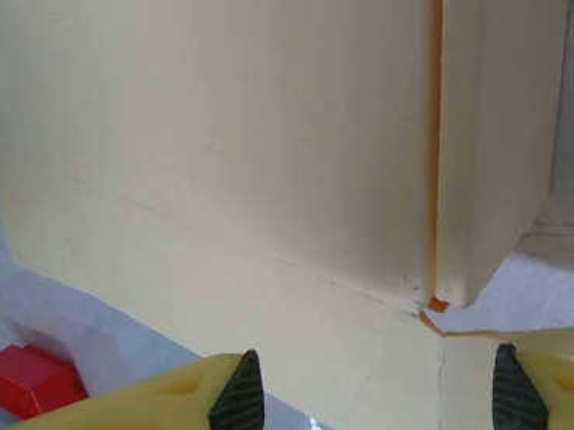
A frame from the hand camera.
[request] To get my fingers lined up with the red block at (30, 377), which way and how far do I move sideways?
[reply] From here, 17.6 centimeters to the left.
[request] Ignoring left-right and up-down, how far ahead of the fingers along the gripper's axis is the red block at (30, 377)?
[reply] 16.3 centimeters ahead.
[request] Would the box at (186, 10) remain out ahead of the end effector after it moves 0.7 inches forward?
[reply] yes
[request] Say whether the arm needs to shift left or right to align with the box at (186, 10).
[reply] Left.
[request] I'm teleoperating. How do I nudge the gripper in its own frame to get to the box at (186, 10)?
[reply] The gripper should go 3.2 centimeters to the left, 4.8 centimeters up and 3.7 centimeters forward.
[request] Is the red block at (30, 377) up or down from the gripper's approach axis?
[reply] It's down.
